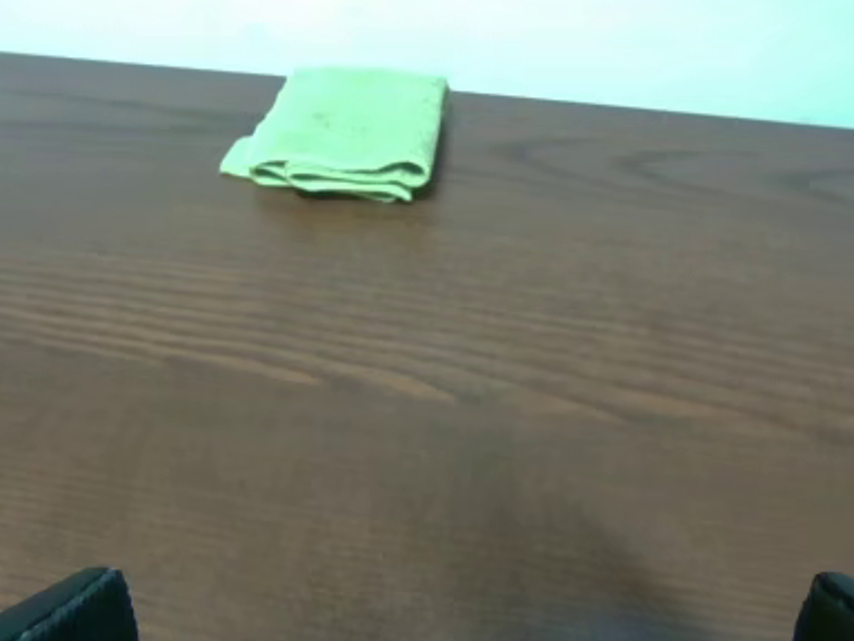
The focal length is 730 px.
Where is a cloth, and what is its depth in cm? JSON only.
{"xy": [343, 139], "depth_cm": 45.6}
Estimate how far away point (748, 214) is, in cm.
46.1
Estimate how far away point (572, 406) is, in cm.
32.8
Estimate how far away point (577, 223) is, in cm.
44.6
